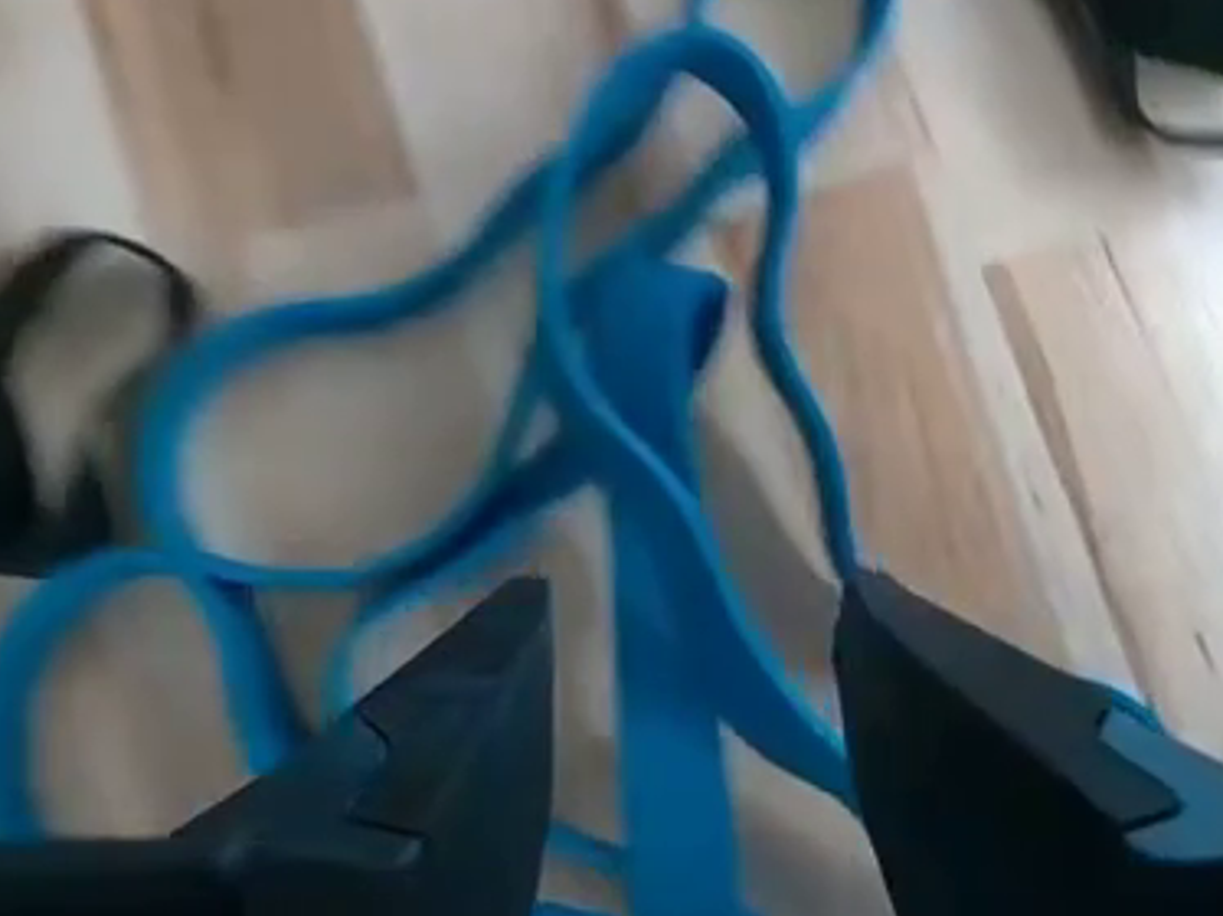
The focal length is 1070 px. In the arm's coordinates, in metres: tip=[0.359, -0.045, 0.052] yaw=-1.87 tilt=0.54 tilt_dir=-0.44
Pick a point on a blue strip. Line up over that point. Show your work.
Blue strip: at (629, 309)
Going straight down, the gripper lands at: (657, 618)
Gap right in the image ≈ -0.005 m
Gap up in the image ≈ 0.043 m
Image right, in the arm's axes = (cos(yaw), sin(yaw)) = (cos(-1.87), sin(-1.87)) = (-0.295, -0.956)
Image up, in the arm's axes = (-sin(yaw), cos(yaw)) = (0.956, -0.295)
Move = gap right * image right + gap up * image up = -0.005 * (-0.295, -0.956) + 0.043 * (0.956, -0.295) = (0.043, -0.008) m
Target = tip + move = (0.359, -0.045) + (0.043, -0.008) = (0.402, -0.053) m
Length of the move = sqrt(0.043^2 + (-0.008)^2) = 0.044 m
Lined up to begin with (within 0.02 m)? 0.044 >= 0.02, so no
